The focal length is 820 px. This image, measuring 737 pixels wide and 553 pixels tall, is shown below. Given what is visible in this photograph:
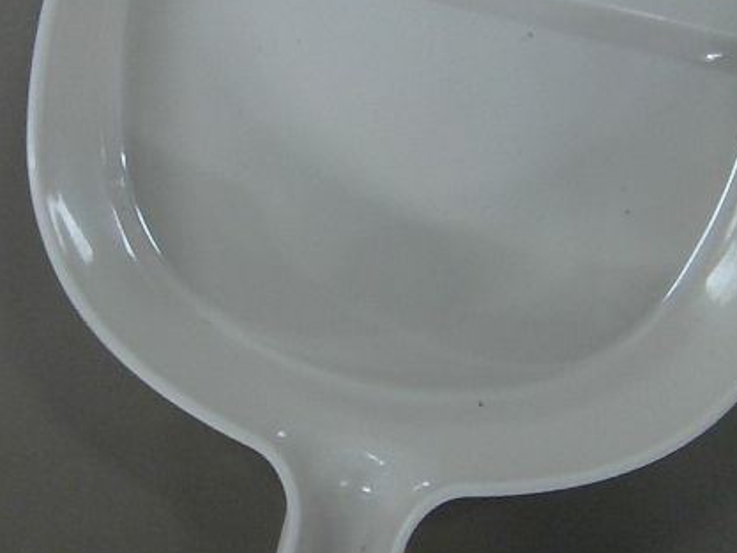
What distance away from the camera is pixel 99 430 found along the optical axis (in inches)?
10.63

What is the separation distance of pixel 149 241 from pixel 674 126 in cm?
17.7

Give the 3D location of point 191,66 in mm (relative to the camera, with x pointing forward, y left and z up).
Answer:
(265, 58, 69)

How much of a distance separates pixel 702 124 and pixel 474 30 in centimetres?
8.2

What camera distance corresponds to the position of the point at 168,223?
266 millimetres

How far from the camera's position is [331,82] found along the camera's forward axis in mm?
267

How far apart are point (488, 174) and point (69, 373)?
0.15 m

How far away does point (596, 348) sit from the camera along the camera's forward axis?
275mm

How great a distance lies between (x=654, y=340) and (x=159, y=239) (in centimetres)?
16.5

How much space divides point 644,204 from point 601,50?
53 millimetres

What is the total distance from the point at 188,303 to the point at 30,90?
0.275 feet

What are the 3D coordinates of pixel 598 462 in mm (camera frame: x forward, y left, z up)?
(251, -68, -55)

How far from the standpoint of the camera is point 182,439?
10.69 inches

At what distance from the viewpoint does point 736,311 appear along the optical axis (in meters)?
0.27

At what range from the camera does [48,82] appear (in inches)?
10.02

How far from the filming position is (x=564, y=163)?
10.71 inches

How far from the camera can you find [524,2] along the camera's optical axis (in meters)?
0.27

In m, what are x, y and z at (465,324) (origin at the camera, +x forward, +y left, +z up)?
(0.273, -0.032, -0.016)
